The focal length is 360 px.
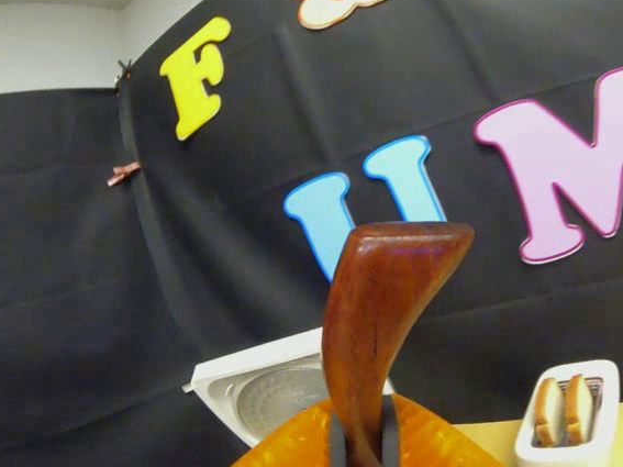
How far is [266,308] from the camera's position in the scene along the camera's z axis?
789 millimetres

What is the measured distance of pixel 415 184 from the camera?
60.6cm

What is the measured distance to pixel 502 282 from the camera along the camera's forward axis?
55.2 centimetres

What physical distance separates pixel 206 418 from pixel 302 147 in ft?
2.65

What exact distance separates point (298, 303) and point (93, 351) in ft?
2.02

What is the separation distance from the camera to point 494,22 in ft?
1.51

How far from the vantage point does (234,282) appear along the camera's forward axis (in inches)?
31.69

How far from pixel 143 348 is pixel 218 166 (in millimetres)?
570

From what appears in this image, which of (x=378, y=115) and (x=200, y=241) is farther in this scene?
(x=200, y=241)

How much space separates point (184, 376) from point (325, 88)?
0.87 m

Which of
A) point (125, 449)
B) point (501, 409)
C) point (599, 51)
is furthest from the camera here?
point (125, 449)

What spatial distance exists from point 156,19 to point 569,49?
1.21 metres

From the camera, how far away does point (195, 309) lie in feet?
2.76

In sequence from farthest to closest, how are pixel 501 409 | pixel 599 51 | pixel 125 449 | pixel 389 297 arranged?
pixel 125 449 → pixel 501 409 → pixel 599 51 → pixel 389 297

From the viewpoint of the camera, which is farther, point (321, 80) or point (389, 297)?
point (321, 80)

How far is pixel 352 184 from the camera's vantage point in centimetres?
67.6

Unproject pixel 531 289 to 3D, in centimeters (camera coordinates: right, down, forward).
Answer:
(38.2, 11.3, 52.4)

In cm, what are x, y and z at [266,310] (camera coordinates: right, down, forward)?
(-10.6, 19.9, 78.9)

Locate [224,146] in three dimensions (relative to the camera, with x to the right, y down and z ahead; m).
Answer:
(-0.218, -0.240, 0.828)

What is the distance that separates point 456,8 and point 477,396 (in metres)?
0.89

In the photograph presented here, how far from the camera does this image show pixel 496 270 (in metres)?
0.56

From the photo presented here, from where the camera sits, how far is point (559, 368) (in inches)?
15.84

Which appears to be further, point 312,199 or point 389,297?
point 312,199
